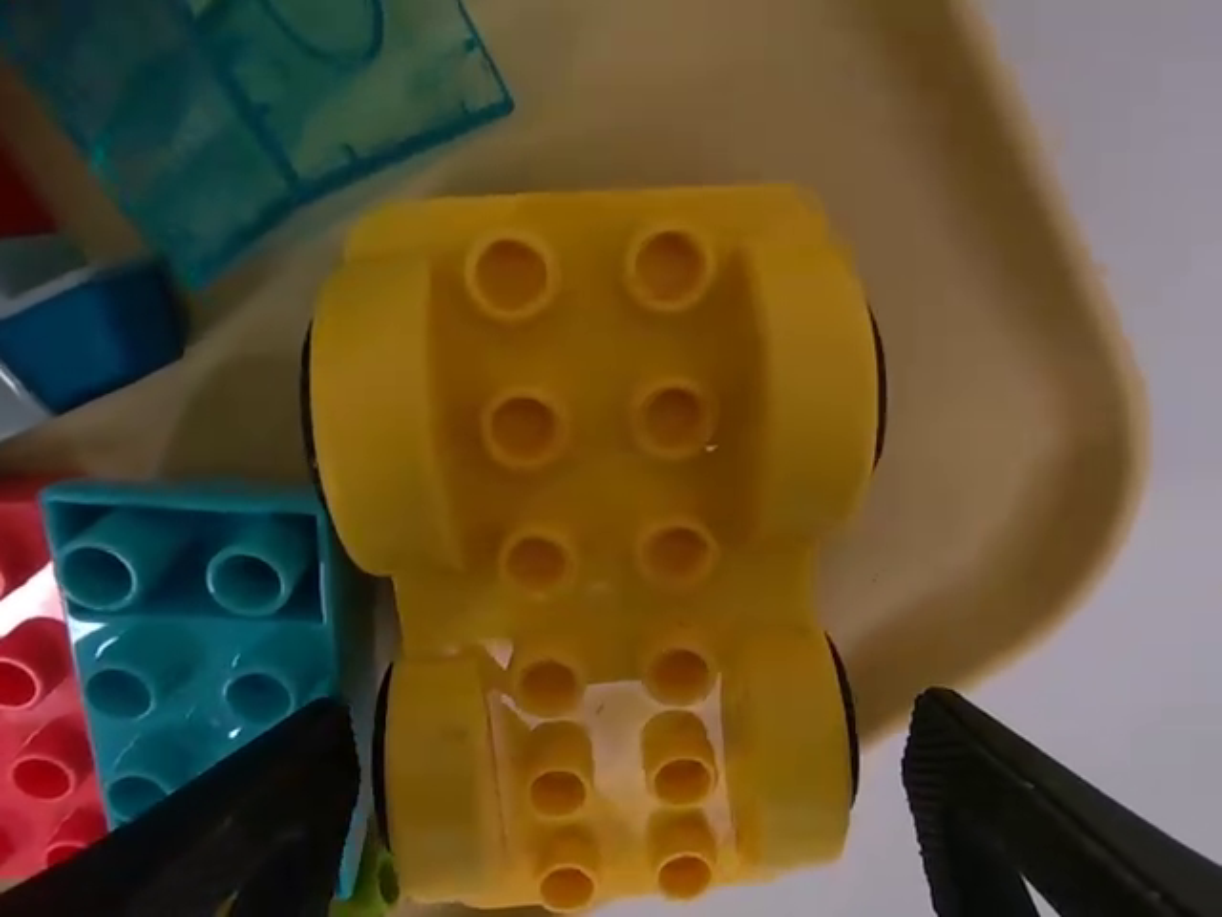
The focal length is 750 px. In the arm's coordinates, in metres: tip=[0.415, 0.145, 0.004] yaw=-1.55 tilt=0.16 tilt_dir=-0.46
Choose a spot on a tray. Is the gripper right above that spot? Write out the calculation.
Tray: at (1112, 409)
Spot straight below the gripper: (631, 736)
Offset right in the image ≈ 0.068 m
Offset up in the image ≈ 0.038 m
Image right, in the arm's axes = (cos(yaw), sin(yaw)) = (cos(-1.55), sin(-1.55)) = (0.021, -1.000)
Image up, in the arm's axes = (-sin(yaw), cos(yaw)) = (1.000, 0.021)
Move = offset right × image right + offset up × image up = 0.068 × (0.021, -1.000) + 0.038 × (1.000, 0.021) = (0.039, -0.067) m
Goal = tip + move = (0.415, 0.145) + (0.039, -0.067) = (0.454, 0.078) m
Distance to move = √(0.039² + (-0.067)²) = 0.078 m
Lined up (within 0.02 m)? 0.078 ≥ 0.02, so no
